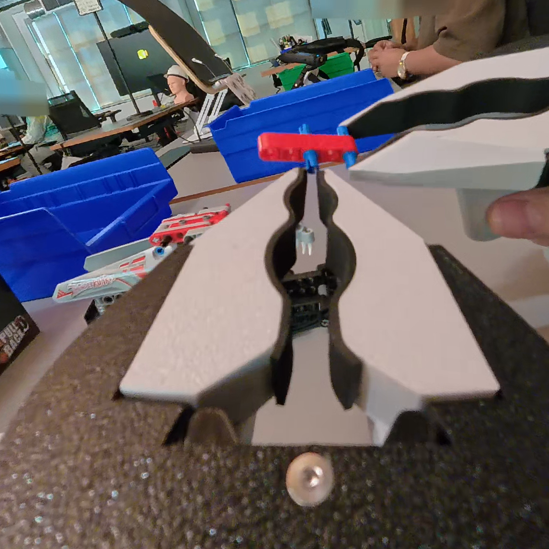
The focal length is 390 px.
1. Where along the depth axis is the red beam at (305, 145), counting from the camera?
14.4 cm
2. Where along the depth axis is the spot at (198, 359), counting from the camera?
7.5 cm
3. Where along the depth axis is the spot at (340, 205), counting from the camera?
11.0 cm
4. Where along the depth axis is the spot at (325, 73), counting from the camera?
128.7 cm
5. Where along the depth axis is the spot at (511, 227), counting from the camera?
14.0 cm
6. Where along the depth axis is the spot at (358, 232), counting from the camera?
9.9 cm
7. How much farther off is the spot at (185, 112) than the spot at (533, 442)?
383.8 cm
